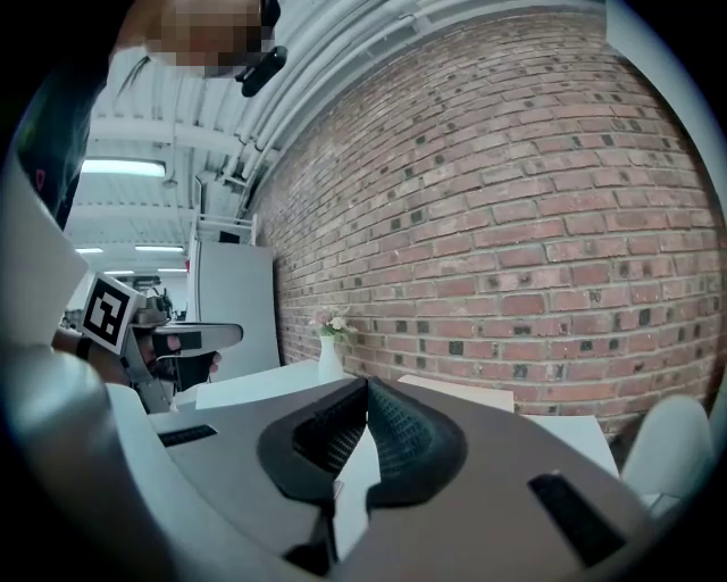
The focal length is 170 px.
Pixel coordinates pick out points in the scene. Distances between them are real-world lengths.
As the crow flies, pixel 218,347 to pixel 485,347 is 573 millimetres.
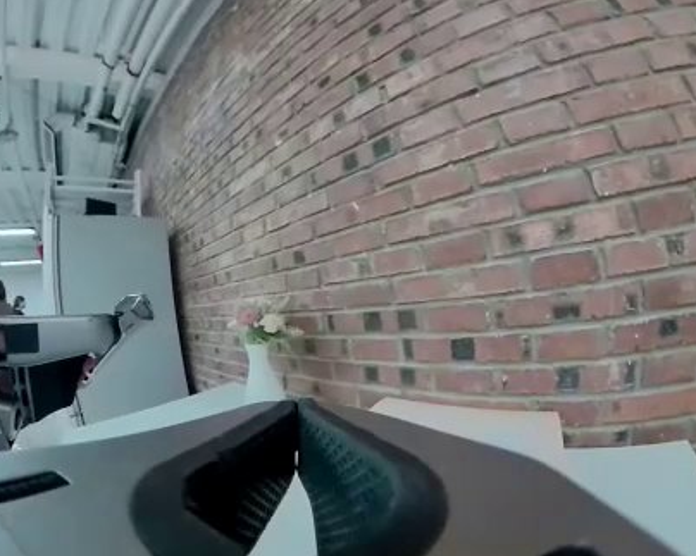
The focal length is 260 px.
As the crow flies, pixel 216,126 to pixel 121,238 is 662 millimetres.
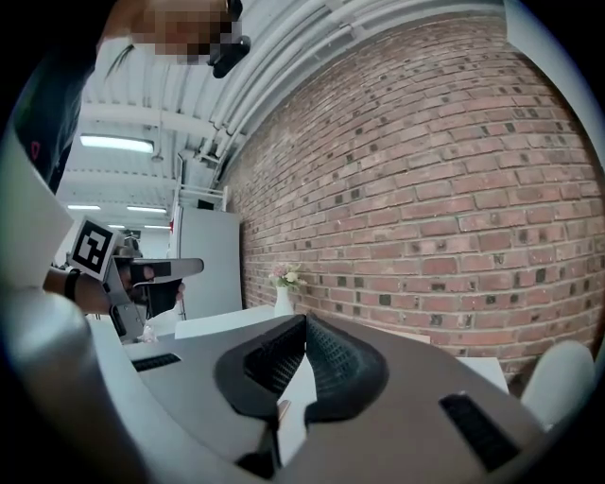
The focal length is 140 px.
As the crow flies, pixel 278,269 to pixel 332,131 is 783 millimetres.
